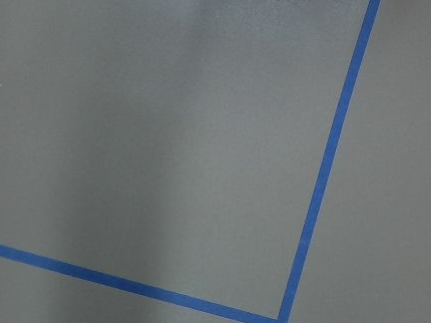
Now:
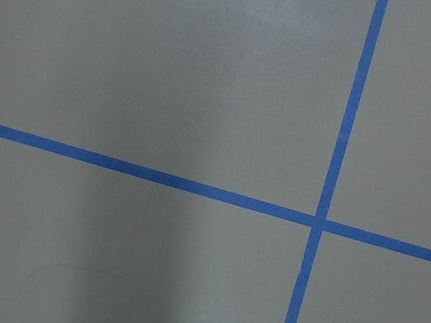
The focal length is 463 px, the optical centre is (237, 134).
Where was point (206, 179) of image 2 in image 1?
[172, 285]
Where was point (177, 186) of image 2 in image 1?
[144, 292]
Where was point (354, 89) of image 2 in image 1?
[315, 196]
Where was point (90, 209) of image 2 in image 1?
[58, 317]
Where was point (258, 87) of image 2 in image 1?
[222, 195]
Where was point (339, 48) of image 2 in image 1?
[301, 157]
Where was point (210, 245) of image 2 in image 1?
out of view
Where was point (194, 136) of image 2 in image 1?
[160, 244]
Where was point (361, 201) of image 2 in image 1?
[321, 304]
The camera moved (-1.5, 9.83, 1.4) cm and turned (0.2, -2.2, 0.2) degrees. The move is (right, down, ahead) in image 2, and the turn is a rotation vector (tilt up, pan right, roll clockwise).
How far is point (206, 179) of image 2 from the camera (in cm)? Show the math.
Match in image 1: (172, 285)
Lens distortion: small
Without the rotation = (172, 285) rotated by (-0.2, 2.2, -0.2) degrees = (191, 286)
Parallax in y = 286 - 179 = 107 px
Pixels from centre = 286 - 134 = 152 px
Depth = (focal length * move down - pixels from centre * move ahead) / parallax = (463 * 9.83 - 152 * 1.4) / 107 = (4551.29 - 212.8) / 107 = 4338.49 / 107 = 40.5 cm
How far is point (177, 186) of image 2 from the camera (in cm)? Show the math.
Match in image 1: (144, 292)
Lens distortion: small
Without the rotation = (144, 292) rotated by (-0.2, 2.2, -0.2) degrees = (163, 293)
Parallax in y = 293 - 186 = 107 px
Pixels from centre = 293 - 134 = 159 px
Depth = (focal length * move down - pixels from centre * move ahead) / parallax = (463 * 9.83 - 159 * 1.4) / 107 = (4551.29 - 222.6) / 107 = 4328.69 / 107 = 40.5 cm
